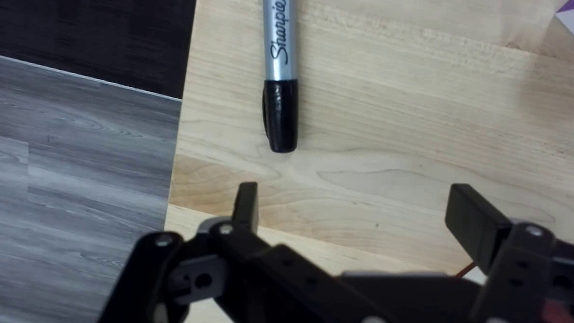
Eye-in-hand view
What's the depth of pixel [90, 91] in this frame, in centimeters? Approx. 110.4 centimeters
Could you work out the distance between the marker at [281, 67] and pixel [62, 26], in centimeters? Approx. 111.0 centimeters
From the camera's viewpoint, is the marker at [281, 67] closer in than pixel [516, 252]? No
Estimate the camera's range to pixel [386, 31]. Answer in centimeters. Approx. 23.6 centimeters
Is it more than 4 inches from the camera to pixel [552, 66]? Yes
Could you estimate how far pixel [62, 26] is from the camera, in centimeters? Approx. 104.8 centimeters
